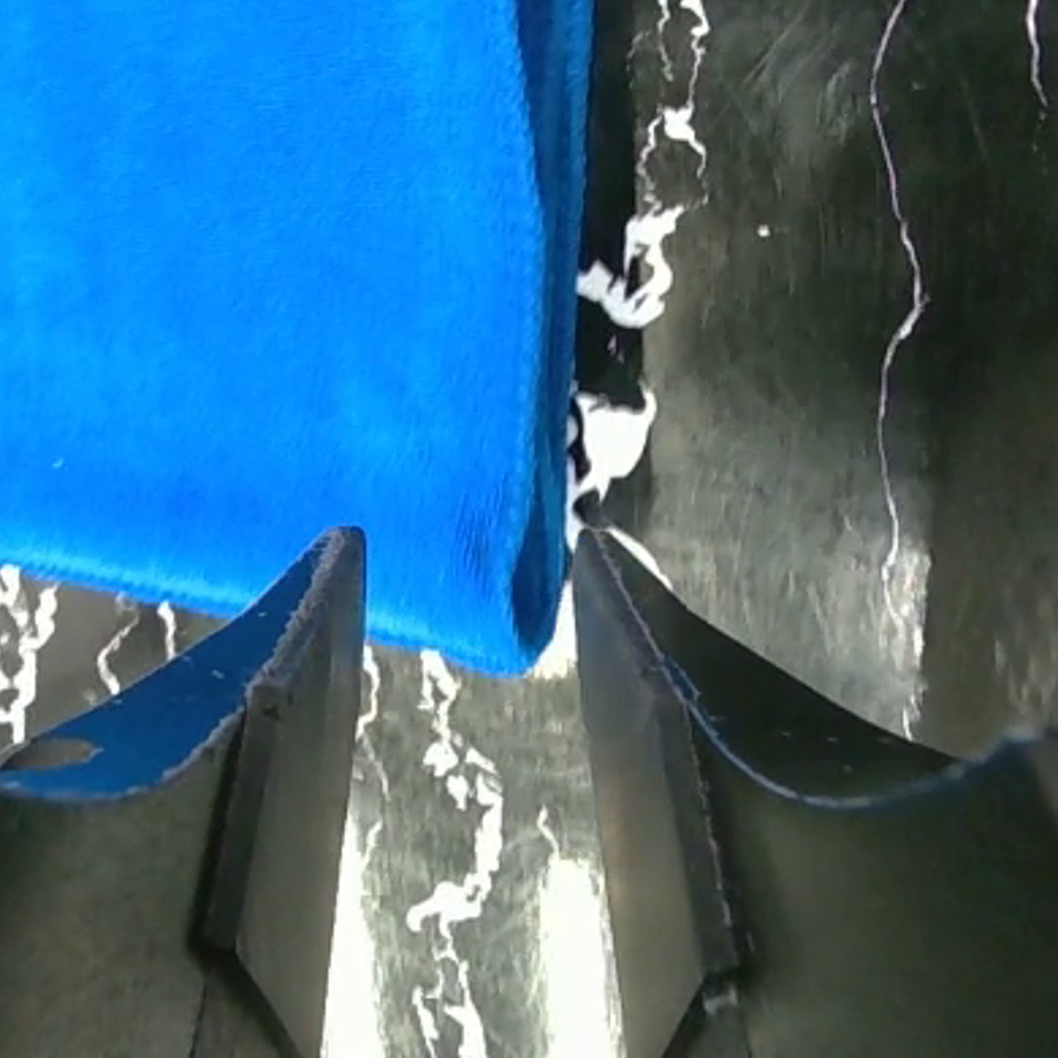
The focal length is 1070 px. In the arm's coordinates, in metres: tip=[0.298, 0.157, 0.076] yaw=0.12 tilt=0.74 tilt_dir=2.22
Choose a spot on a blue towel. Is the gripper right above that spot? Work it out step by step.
Blue towel: pixel (93, 128)
Where the gripper would land: (613, 440)
Gap right in the picture ~ -0.109 m
Gap up in the picture ~ 0.060 m
Picture right, in the arm's axes = (cos(yaw), sin(yaw)) = (cos(0.12), sin(0.12)) = (0.993, 0.120)
Picture up, in the arm's axes = (-sin(yaw), cos(yaw)) = (-0.120, 0.993)
Move = gap right * picture right + gap up * picture up = -0.109 * (0.993, 0.120) + 0.060 * (-0.120, 0.993) = (-0.115, 0.046) m
New position = tip + move = (0.298, 0.157) + (-0.115, 0.046) = (0.183, 0.203) m
Distance to move = sqrt((-0.115)**2 + 0.046**2) = 0.124 m
Lined up (within 0.02 m)? 0.124 >= 0.02, so no
